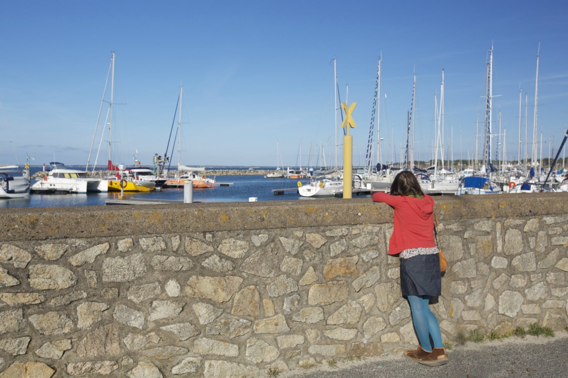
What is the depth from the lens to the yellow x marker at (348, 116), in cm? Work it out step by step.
Edge pixels: (345, 102), (345, 127)
Actual span across the line of sight: about 30.8 cm
Span in the image = 127 - 102 = 25 px
Focal length: about 450 px
Depth = focal length * actual span / span in the image = 450 * 30.8 / 25 = 554.4 cm
